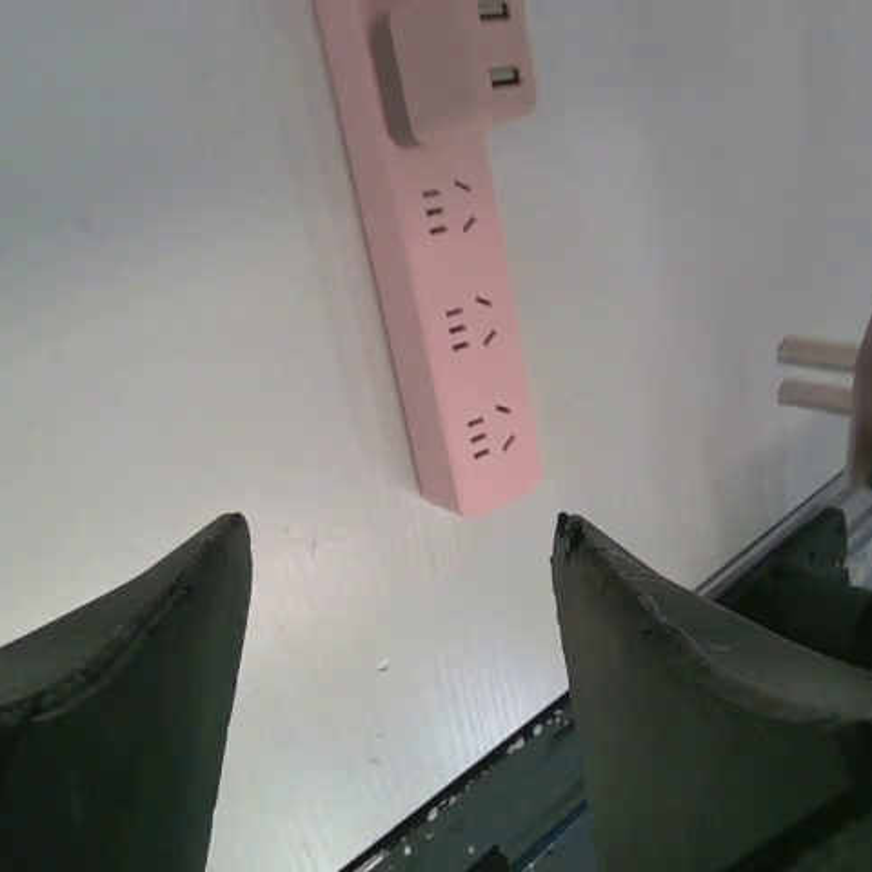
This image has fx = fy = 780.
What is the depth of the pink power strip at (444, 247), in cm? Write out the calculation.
Real size ≈ 5.0 cm
Edge pixels: (373, 263), (502, 235)
Size in pixels = √((502 − 373)² + (263 − 235)²) = 132 px
Distance from the camera = focal length × real size ÷ size in pixels = 780 × 5.0 ÷ 132 = 29.5 cm
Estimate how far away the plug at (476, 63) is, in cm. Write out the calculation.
Real size ≈ 4.2 cm
Edge pixels: (398, 75), (531, 56)
Size in pixels = √((531 − 398)² + (75 − 56)²) = 134 px
Distance from the camera = focal length × real size ÷ size in pixels = 780 × 4.2 ÷ 134 = 24.4 cm
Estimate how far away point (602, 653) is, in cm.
11.0
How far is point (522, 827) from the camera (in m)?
0.370
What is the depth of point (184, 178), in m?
0.247
